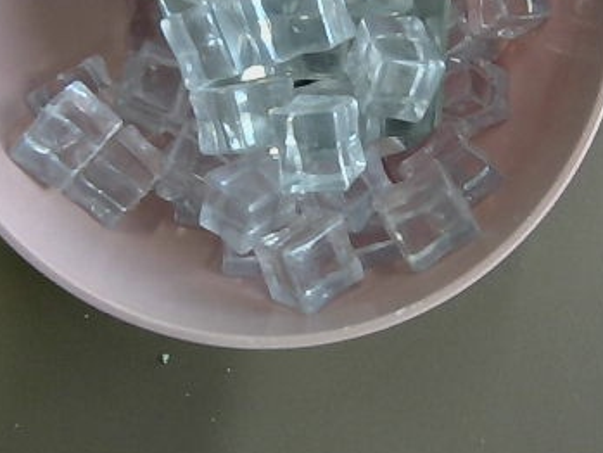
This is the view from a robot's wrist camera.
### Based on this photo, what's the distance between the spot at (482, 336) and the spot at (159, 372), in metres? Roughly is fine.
0.13

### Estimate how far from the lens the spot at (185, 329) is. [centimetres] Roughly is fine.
23

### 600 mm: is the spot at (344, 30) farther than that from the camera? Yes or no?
No.

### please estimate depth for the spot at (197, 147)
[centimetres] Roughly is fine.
26

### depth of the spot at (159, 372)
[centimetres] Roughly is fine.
32

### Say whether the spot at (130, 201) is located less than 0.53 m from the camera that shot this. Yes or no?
Yes.

